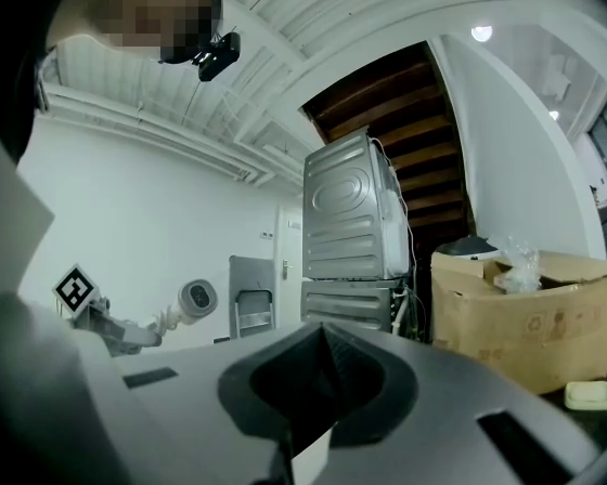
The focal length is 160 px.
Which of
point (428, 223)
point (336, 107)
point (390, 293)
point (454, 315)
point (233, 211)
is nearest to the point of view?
point (454, 315)

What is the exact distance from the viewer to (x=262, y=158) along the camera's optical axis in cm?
208.6

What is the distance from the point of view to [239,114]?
151.4 cm

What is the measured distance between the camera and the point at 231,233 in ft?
7.065

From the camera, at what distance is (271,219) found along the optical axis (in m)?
2.670

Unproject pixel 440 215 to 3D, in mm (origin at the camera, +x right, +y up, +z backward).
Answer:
(1677, 327, -1596)

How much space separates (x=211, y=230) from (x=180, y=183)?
2.297ft

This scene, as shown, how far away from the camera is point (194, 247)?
178.2cm

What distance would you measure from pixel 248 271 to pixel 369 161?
6.017 ft

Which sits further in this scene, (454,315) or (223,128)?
(223,128)

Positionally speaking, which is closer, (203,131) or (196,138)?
(196,138)

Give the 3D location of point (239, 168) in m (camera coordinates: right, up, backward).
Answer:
(-0.938, 1.054, -2.166)

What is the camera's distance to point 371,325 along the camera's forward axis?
62.1 cm

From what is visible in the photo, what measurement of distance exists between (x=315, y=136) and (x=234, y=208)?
1.433m

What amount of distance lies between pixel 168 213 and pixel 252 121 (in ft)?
4.441

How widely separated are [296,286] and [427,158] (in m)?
2.638

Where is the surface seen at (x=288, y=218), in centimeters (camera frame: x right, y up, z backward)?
(-26.9, 44.5, -295.9)

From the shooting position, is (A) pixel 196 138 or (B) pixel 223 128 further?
(B) pixel 223 128

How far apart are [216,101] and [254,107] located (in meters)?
0.504

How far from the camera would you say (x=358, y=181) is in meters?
0.760

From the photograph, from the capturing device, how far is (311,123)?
1474 millimetres

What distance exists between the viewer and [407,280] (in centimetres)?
70.7

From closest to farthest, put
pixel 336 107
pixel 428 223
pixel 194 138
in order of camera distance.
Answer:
pixel 336 107, pixel 194 138, pixel 428 223
